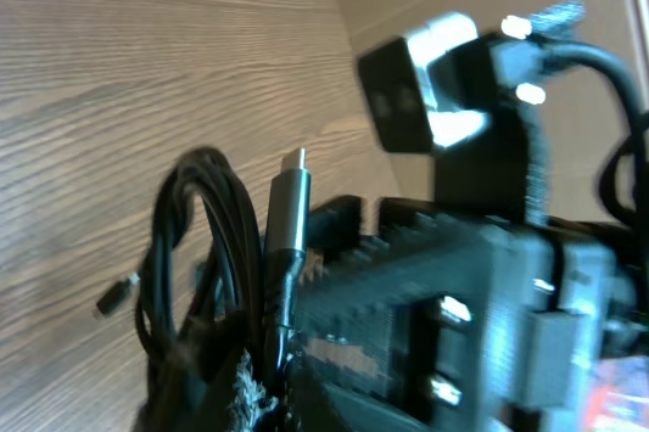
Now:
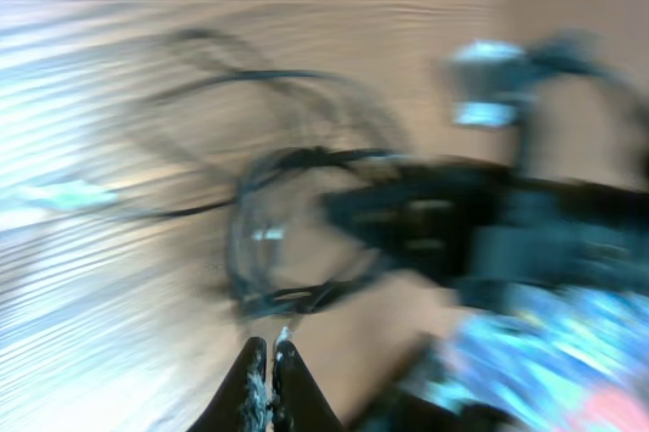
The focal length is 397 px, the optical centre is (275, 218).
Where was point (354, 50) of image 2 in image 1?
[208, 114]
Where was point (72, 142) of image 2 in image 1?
out of view
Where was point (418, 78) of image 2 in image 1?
[284, 128]
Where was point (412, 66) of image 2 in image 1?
[275, 118]
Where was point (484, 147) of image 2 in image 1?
[369, 178]
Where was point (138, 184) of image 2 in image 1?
out of view
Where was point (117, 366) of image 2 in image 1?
out of view
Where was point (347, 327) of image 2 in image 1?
hidden
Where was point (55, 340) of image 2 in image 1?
out of view
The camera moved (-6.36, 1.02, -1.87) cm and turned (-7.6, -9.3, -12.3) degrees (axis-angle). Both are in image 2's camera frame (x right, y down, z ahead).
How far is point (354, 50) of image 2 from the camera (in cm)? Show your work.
Match in image 1: (208, 114)
Lens distortion: small
Without the rotation = (208, 114) rotated by (7.6, 9.3, 12.3) degrees = (301, 51)
Disparity in x = 301 − 354 = -53 px
Pixels from centre = 301 − 275 = 26 px
Depth = (focal length × move right − pixels from centre × move ahead) / disparity = (397 × (-6.36) − 26 × (-1.87)) / (-53) = (-2524.92 − (-48.62)) / (-53) = -2476.3 / (-53) = 46.7 cm
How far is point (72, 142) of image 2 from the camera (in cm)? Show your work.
Match in image 1: out of view, so can't triangulate
Depth by eye ≈ 26.8 cm
